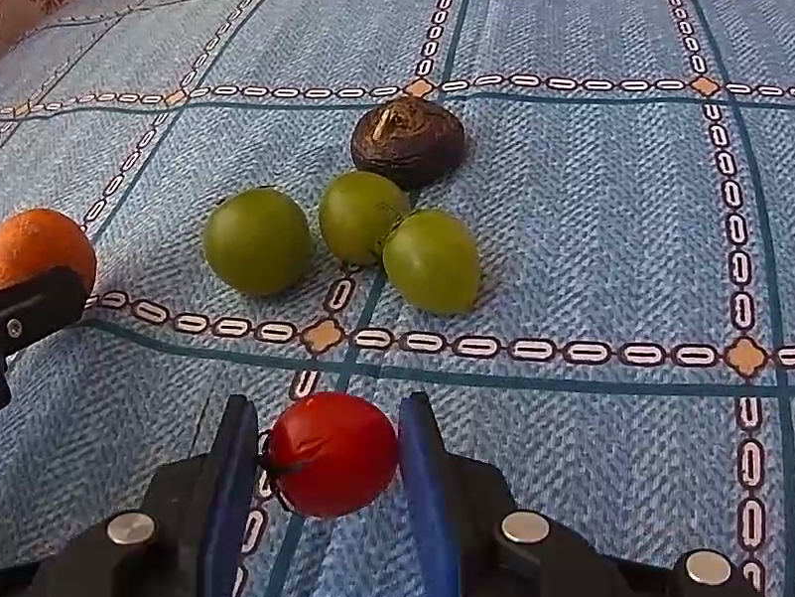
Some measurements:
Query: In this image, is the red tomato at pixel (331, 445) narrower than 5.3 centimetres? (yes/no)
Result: yes
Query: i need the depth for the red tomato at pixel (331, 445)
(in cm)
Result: approximately 10.7 centimetres
